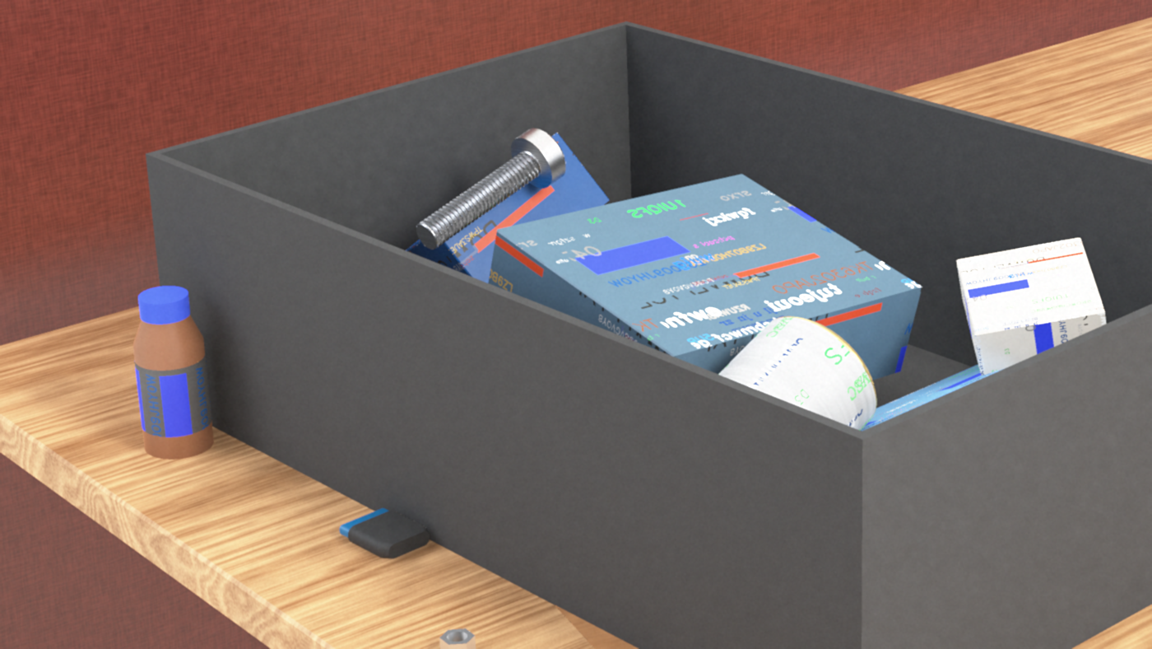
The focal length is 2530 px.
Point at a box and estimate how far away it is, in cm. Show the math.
Position in the image: (708, 273)
Endpoints: (573, 212), (906, 344)
Size in the image = √((906 − 573)² + (344 − 212)²) = 358 px
Physical size ≈ 20.7 cm
Distance = focal length × physical size / size in the image = 2530 × 20.7 / 358 = 146.3 cm
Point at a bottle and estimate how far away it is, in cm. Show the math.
Position in the image: (171, 376)
Endpoints: (162, 287), (181, 458)
Size in the image = √((181 − 162)² + (458 − 287)²) = 172 px
Physical size ≈ 10.6 cm
Distance = focal length × physical size / size in the image = 2530 × 10.6 / 172 = 155.9 cm
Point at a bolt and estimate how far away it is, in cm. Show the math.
Position in the image: (524, 169)
Endpoints: (421, 239), (558, 144)
Size in the image = √((558 − 421)² + (239 − 144)²) = 167 px
Physical size ≈ 11.3 cm
Distance = focal length × physical size / size in the image = 2530 × 11.3 / 167 = 171.2 cm
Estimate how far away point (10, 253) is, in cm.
182.7
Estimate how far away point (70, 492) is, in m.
1.559
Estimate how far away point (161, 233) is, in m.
1.574
